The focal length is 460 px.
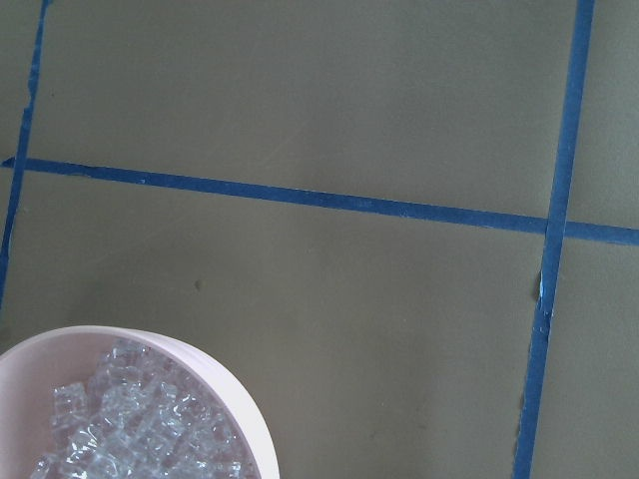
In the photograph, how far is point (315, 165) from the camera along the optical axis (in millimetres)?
323

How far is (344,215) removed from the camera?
31.8cm

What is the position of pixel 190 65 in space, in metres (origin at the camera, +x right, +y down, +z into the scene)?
(-0.098, -0.130, 0.347)

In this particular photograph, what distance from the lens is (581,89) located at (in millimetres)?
291

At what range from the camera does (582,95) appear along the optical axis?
290mm

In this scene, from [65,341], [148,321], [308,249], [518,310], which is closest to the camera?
[65,341]

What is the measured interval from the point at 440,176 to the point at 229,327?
0.594ft

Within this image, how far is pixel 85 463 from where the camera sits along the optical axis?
29.1cm

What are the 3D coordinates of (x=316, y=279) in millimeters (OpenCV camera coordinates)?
(-3, 29, 320)

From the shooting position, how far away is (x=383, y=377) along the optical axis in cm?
30.7

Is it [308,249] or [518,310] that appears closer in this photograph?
[518,310]

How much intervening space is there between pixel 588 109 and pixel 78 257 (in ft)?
1.234

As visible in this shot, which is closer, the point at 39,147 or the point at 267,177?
the point at 267,177

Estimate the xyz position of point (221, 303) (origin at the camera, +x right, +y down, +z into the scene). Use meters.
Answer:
(-0.072, 0.047, 0.333)

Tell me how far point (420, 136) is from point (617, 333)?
173 mm

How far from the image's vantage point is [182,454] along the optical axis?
0.281m

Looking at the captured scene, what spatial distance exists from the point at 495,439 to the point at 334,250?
15.8cm

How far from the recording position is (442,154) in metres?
0.306

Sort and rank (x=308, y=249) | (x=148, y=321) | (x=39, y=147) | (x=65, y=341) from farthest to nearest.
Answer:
(x=39, y=147), (x=148, y=321), (x=308, y=249), (x=65, y=341)

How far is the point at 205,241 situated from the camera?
13.29 inches

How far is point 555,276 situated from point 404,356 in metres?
0.107

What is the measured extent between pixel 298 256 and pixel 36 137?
0.783 feet

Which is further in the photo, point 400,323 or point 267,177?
point 267,177
